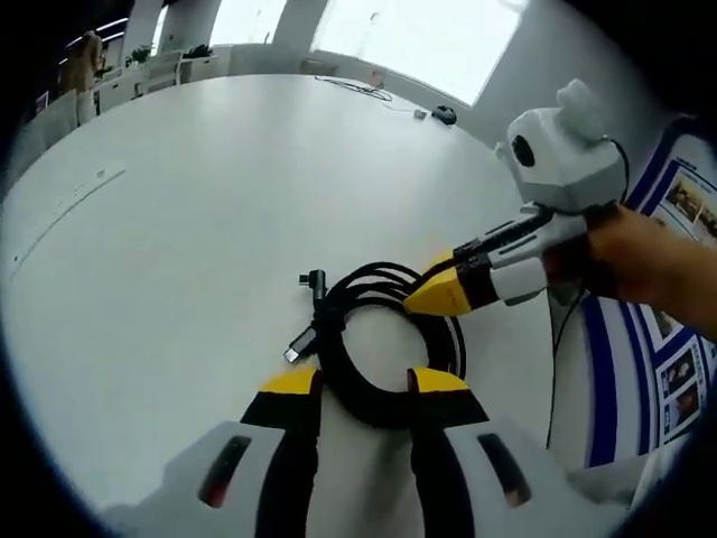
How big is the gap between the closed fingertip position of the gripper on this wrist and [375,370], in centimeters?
2.6

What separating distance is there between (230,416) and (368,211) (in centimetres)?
22.2

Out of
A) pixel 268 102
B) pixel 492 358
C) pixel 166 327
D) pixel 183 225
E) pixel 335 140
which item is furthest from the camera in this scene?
pixel 268 102

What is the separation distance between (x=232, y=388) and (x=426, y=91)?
219.3cm

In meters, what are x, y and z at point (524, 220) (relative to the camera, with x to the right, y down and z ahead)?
(0.115, -0.033, 0.139)

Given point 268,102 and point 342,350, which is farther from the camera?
point 268,102

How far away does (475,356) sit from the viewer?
0.174 metres

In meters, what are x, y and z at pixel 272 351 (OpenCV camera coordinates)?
(-0.055, 0.051, 0.127)

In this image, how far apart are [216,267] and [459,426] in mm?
171

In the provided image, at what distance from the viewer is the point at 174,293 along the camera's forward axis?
0.120 m

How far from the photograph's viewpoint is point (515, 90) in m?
1.160

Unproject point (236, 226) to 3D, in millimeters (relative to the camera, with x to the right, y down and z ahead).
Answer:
(-107, -33, 174)

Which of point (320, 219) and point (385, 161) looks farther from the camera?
point (385, 161)

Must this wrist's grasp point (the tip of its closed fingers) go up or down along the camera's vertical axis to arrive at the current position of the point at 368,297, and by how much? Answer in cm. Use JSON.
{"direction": "up", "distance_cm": 2.8}

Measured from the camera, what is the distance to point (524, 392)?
16.3 cm

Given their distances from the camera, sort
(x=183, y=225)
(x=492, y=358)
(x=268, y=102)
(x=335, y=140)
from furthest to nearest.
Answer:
(x=268, y=102)
(x=335, y=140)
(x=492, y=358)
(x=183, y=225)

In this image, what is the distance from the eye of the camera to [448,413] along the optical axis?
2.92 inches

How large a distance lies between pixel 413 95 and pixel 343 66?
781mm

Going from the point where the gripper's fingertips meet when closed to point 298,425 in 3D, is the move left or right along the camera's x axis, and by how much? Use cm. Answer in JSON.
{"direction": "left", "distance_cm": 2.0}

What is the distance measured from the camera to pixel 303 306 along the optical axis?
154mm

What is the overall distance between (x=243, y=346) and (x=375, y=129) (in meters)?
0.515

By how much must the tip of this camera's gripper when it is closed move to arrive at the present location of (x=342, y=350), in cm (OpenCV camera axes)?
(-1.1, -0.2, 0.5)

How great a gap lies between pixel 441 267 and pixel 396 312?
0.159 ft

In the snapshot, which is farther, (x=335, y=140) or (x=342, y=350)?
(x=335, y=140)

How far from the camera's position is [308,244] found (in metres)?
0.189

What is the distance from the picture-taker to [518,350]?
196 mm

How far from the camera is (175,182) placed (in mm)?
179
